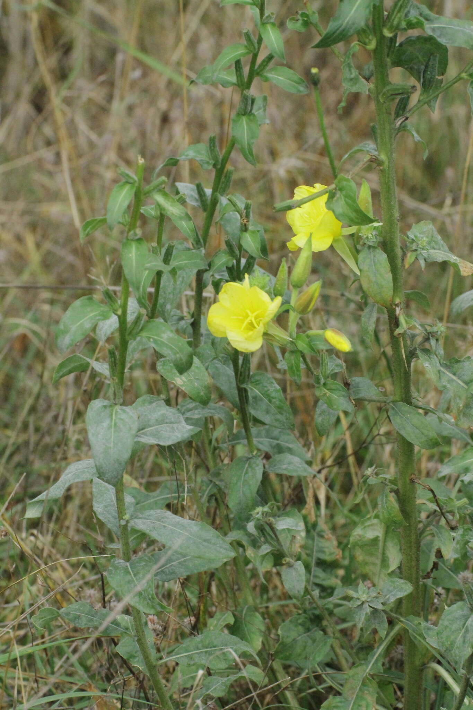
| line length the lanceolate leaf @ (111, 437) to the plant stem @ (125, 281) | 3.7 inches |
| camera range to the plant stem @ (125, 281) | 25.3 inches |
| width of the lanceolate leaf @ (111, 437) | 1.0 inches |
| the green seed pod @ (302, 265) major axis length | 1.4 inches |
